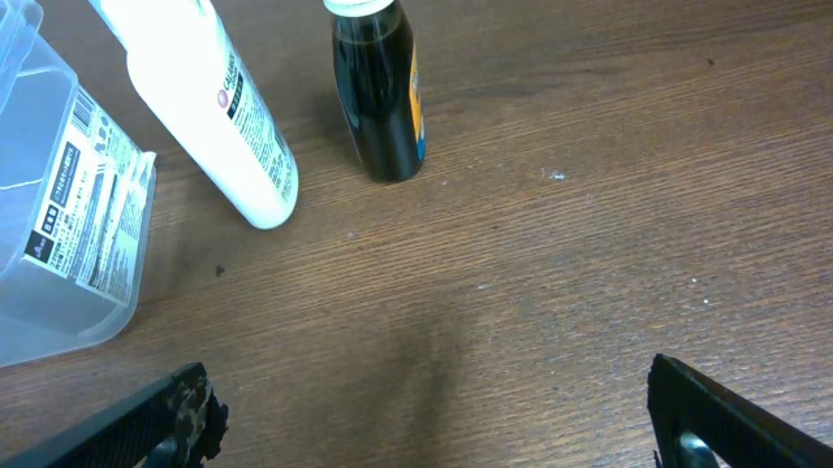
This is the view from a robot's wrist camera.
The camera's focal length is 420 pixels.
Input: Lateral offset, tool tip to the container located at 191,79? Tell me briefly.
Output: 7.7 centimetres left, more or less.
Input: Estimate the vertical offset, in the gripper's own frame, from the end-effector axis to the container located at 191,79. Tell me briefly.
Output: Move 5.9 centimetres up.
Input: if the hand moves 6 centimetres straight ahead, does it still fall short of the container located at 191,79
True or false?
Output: True.
